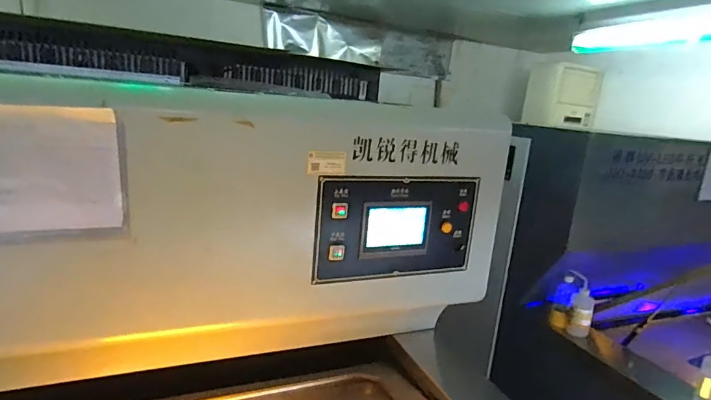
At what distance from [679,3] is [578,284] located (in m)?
1.454

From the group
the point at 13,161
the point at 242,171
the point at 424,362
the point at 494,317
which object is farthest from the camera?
the point at 494,317

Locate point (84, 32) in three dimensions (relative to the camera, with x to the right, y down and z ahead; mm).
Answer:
(-742, -458, 1168)

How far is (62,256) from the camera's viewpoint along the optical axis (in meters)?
0.814

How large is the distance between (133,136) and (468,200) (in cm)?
75.5

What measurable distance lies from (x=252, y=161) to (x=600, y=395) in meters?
1.315

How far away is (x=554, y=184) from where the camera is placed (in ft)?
4.974

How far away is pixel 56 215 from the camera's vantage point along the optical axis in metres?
0.775

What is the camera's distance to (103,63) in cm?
122.3

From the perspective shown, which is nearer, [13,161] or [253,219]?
[13,161]

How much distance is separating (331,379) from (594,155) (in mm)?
1080

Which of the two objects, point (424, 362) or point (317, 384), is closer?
point (317, 384)

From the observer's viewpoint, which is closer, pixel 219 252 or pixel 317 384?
pixel 219 252

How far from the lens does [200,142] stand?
34.34 inches

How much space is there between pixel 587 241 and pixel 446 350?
30.40 inches

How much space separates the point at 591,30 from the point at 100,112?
2.468m

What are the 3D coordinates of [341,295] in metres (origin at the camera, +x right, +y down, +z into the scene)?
(-0.035, 0.242, 1.077)

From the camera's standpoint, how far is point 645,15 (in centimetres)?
207.2

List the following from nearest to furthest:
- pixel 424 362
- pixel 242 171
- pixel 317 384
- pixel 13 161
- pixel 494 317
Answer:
pixel 13 161 → pixel 242 171 → pixel 317 384 → pixel 424 362 → pixel 494 317

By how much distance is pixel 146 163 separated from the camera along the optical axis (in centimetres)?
80.4

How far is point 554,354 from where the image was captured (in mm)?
1526

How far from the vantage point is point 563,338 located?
4.896ft

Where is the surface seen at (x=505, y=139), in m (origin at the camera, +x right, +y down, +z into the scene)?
(0.374, -0.151, 1.061)
